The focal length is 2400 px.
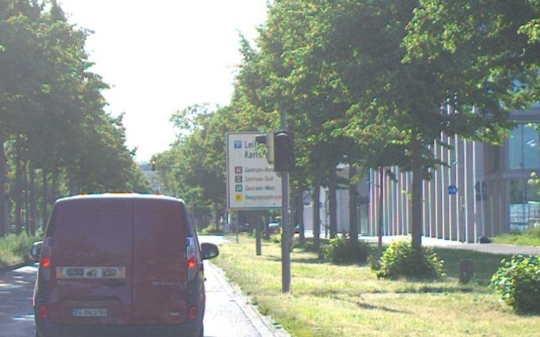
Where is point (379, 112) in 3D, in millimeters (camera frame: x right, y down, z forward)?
(3085, -1584, 67738)

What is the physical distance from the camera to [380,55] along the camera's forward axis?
56079 millimetres

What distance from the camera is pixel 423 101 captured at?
180ft

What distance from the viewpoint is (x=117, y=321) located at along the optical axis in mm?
23831

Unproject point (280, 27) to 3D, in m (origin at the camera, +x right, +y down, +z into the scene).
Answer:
(0.36, -4.62, 79.30)

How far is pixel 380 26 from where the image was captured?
56583 millimetres

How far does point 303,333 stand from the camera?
105 feet

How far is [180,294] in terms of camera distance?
23742mm

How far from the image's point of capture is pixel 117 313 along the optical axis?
78.2ft

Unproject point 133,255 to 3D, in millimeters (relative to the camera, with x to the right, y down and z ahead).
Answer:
(-1347, 855, 23724)

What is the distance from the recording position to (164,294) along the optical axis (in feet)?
77.9

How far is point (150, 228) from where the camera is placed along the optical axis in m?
23.8
